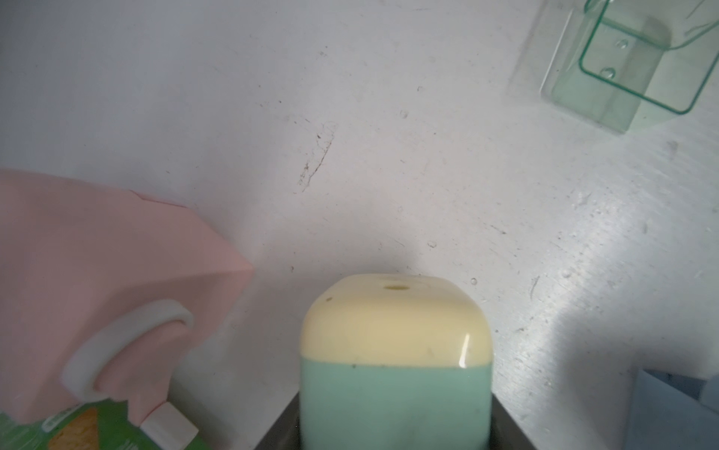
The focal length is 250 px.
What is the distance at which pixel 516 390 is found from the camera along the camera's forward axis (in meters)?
0.137

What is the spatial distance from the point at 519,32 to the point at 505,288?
5.26 inches

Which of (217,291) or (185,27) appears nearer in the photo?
(217,291)

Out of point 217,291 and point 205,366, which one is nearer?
point 217,291

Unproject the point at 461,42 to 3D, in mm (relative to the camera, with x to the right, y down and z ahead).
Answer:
(50, -102, 143)

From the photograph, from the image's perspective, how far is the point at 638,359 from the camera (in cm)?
13.1

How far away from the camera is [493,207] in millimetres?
141

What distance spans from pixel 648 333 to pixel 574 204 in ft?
0.236

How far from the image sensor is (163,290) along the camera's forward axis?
0.094 m

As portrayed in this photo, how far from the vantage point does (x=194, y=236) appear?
0.133 metres

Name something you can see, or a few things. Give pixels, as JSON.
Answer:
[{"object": "sharpener", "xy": [396, 351]}]

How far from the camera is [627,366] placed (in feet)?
0.432

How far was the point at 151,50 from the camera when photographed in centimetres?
16.4

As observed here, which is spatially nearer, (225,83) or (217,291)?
(217,291)

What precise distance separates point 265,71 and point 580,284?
215mm

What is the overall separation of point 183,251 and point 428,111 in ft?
0.468

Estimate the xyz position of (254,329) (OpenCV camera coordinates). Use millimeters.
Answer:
(-73, 54, 154)

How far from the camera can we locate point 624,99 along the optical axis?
0.425 ft
